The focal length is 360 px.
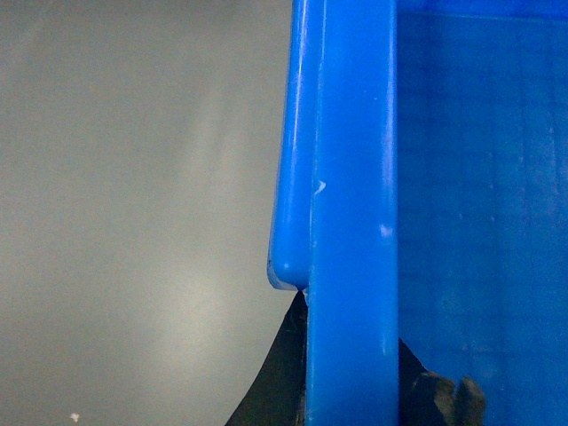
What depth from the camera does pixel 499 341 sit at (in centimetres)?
21.1

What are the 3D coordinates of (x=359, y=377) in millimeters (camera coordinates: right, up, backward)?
(11, -26, -59)

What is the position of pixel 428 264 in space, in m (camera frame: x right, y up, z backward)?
(0.083, -0.027, -0.218)

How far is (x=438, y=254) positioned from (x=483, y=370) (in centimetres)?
7.1

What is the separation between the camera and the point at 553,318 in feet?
0.714

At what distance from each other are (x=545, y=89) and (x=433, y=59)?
0.079 m

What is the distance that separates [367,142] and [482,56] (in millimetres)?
232

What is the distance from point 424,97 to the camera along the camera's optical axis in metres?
0.237

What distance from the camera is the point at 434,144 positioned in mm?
232

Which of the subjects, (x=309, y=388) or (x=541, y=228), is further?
(x=541, y=228)

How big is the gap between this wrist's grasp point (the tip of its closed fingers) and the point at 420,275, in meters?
0.137

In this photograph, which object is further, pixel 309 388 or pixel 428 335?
pixel 428 335

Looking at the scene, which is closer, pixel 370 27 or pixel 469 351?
pixel 370 27

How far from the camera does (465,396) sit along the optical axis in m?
0.058

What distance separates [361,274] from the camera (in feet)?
0.204

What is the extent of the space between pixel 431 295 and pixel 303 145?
175 mm

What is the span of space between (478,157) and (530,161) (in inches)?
1.37

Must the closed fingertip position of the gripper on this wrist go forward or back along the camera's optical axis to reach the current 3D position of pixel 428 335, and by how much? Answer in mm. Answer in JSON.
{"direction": "forward", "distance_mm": 110}

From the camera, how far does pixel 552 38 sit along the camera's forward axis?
0.245 meters

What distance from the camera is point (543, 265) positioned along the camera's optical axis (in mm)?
219

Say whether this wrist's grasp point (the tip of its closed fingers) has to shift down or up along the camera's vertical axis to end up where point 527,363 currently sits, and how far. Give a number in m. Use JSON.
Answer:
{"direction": "down", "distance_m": 0.062}

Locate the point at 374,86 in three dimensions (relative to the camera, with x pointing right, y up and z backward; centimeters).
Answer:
(1.6, 2.6, -6.8)

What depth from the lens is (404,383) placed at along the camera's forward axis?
61 mm

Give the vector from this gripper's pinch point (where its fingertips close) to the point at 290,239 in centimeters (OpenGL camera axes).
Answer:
(-0.9, 1.9, 3.0)
